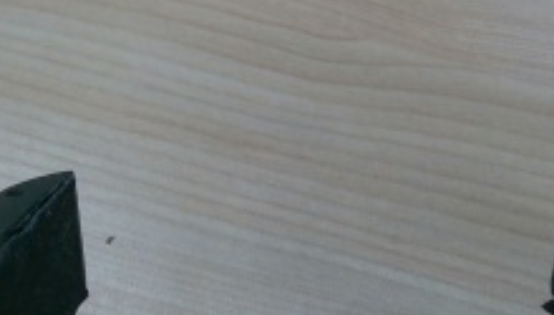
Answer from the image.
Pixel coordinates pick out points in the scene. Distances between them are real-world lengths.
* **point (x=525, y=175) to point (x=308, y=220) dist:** 6.5 centimeters.
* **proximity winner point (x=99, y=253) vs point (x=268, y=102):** Point (x=99, y=253).
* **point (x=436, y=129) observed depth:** 16.4 centimeters.
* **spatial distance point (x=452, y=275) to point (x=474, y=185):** 2.9 centimeters.
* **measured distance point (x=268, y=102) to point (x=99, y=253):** 6.5 centimeters.
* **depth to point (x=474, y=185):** 15.5 centimeters.
